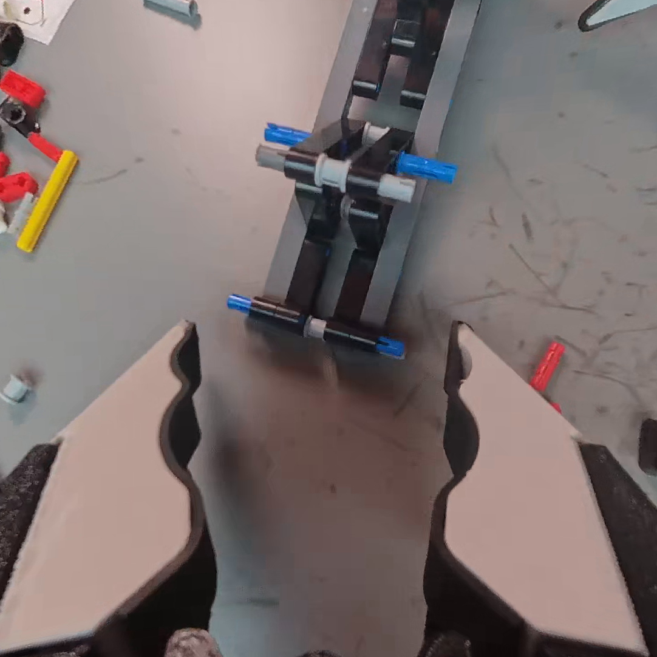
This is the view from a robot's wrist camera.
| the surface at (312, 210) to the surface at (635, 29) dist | 5.3 in |
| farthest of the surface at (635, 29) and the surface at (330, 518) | The surface at (635, 29) |
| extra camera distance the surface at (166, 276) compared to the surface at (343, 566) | 1.3 in |
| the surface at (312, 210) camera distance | 5.9 in |
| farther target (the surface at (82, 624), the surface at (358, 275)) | The surface at (358, 275) |
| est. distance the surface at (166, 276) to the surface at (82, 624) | 5.0 in |
